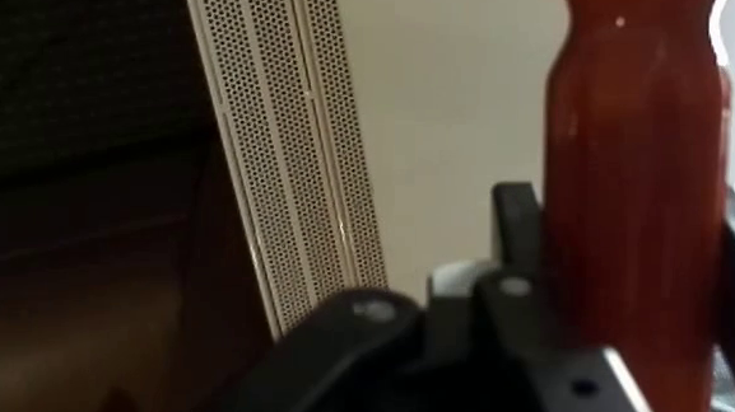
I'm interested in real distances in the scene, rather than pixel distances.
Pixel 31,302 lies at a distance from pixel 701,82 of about 104 cm.
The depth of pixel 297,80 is 72 cm.
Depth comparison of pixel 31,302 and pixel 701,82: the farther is pixel 31,302.
